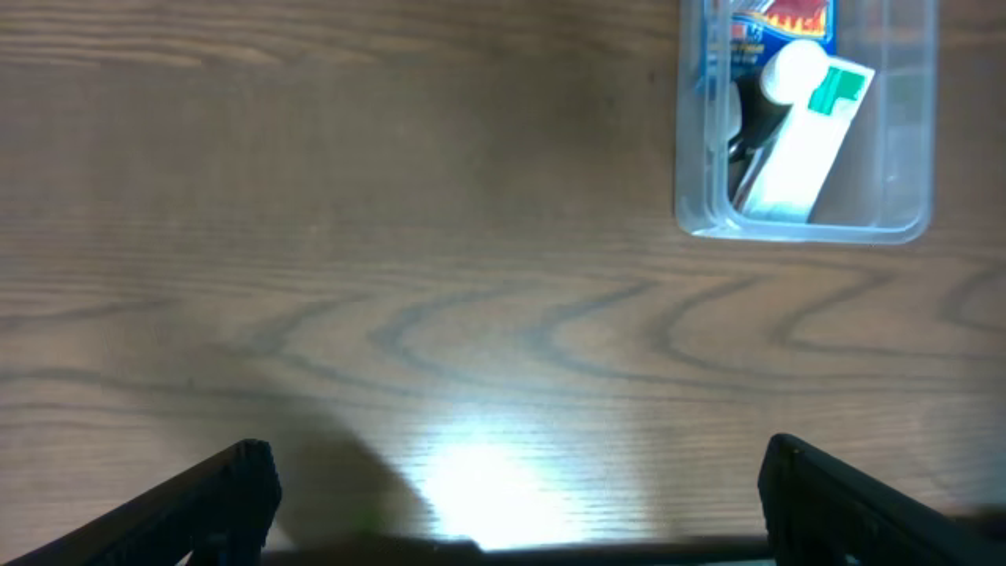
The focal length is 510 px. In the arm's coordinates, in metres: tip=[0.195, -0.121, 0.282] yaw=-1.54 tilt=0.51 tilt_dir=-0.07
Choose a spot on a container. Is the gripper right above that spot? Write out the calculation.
Container: pixel (892, 191)
Going straight down, the gripper lands at: (481, 349)
Error right in the picture ≈ 0.269 m
Error up in the picture ≈ 0.110 m
Picture right, in the arm's axes = (cos(yaw), sin(yaw)) = (cos(-1.54), sin(-1.54)) = (0.031, -1.000)
Picture up, in the arm's axes = (-sin(yaw), cos(yaw)) = (1.000, 0.031)
Move = error right * picture right + error up * picture up = 0.269 * (0.031, -1.000) + 0.110 * (1.000, 0.031) = (0.118, -0.266) m
New position = tip + move = (0.195, -0.121) + (0.118, -0.266) = (0.313, -0.387) m
Length of the move = sqrt(0.118^2 + (-0.266)^2) = 0.291 m
Lined up (within 0.02 m)? 0.291 >= 0.02, so no
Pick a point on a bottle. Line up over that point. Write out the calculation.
Bottle: pixel (777, 87)
Going straight down, the gripper lands at: (481, 349)
Error right in the picture ≈ 0.171 m
Error up in the picture ≈ 0.162 m
Picture right, in the arm's axes = (cos(yaw), sin(yaw)) = (cos(-1.54), sin(-1.54)) = (0.031, -1.000)
Picture up, in the arm's axes = (-sin(yaw), cos(yaw)) = (1.000, 0.031)
Move = error right * picture right + error up * picture up = 0.171 * (0.031, -1.000) + 0.162 * (1.000, 0.031) = (0.167, -0.166) m
New position = tip + move = (0.195, -0.121) + (0.167, -0.166) = (0.362, -0.287) m
Length of the move = sqrt(0.167^2 + (-0.166)^2) = 0.235 m
Already lined up (within 0.02 m)? 0.235 >= 0.02, so no
